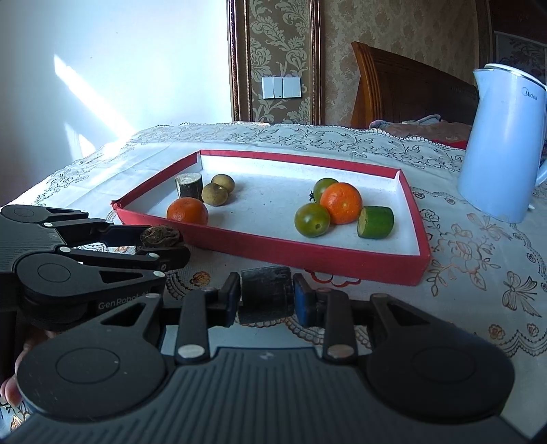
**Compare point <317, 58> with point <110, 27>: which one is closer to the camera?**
Point <110, 27>.

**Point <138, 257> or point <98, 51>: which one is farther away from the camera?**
Point <98, 51>.

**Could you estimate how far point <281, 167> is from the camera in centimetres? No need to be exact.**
About 37 cm.

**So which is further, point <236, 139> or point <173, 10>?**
Point <173, 10>.

